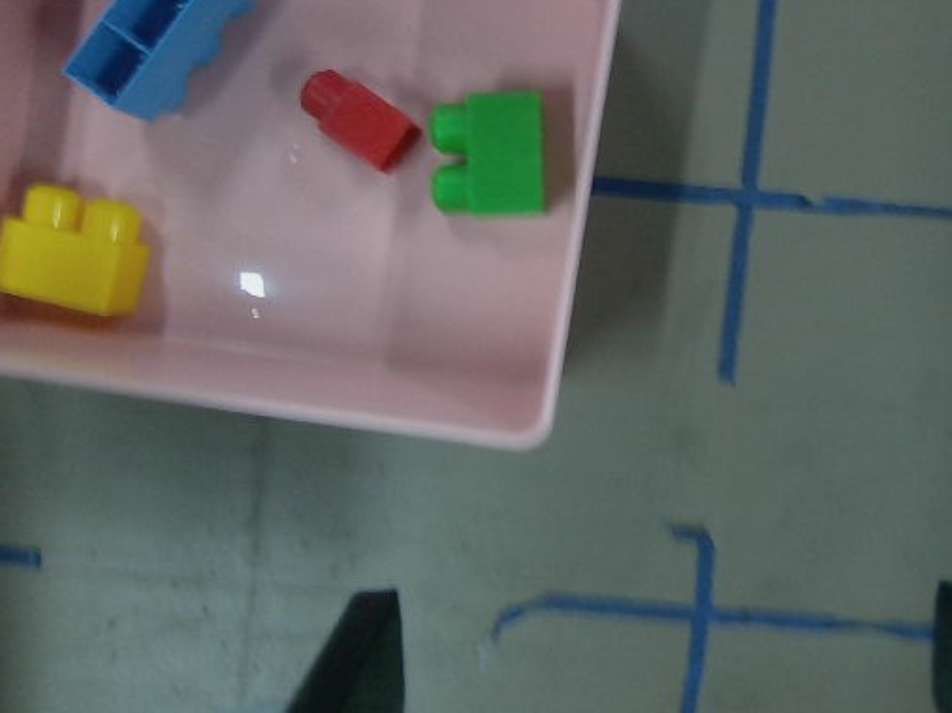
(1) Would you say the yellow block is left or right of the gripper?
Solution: left
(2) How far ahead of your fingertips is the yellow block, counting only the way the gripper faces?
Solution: about 28.0cm
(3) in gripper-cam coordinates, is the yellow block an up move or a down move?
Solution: up
